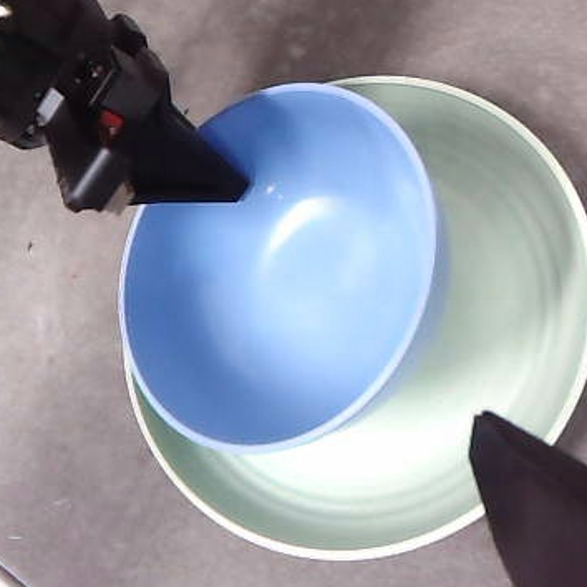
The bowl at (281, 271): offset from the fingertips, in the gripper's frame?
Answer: 1.3 inches right, 2.1 inches down, 8.0 inches forward
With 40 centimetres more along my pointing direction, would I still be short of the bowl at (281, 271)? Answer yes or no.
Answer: no
